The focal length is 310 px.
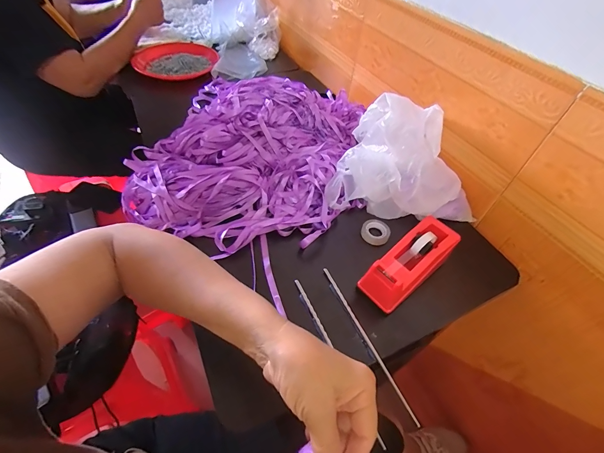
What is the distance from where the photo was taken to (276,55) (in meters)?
1.025

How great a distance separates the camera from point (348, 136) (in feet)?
2.175

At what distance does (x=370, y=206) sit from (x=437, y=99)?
24.0 cm

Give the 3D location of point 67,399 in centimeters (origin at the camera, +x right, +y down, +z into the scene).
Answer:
(-42.9, 31.7, 56.0)

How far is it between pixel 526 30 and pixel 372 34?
1.554 ft

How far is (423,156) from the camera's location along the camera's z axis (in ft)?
1.386

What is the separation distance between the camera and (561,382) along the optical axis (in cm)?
52.0

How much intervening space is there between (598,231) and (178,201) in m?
0.619

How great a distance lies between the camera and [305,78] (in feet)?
3.228

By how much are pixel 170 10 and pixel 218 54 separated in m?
0.448

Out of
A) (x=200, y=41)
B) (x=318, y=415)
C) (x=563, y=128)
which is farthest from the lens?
(x=200, y=41)

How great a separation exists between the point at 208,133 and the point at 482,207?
0.521 meters

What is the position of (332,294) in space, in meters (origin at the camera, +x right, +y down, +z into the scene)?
(0.044, 0.100, 0.450)

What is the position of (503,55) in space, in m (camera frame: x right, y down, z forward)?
(0.295, -0.250, 0.448)

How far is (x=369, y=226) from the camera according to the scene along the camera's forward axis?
1.744 feet

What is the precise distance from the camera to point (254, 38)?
3.104ft

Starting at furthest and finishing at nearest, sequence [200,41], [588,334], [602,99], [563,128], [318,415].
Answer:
[200,41] → [588,334] → [563,128] → [602,99] → [318,415]

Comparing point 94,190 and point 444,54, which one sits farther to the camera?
point 94,190

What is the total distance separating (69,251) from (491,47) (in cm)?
60.7

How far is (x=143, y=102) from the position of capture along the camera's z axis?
0.989 m

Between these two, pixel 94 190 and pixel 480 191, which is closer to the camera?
pixel 480 191

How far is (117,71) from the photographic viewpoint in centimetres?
90.2

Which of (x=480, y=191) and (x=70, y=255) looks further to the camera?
(x=480, y=191)
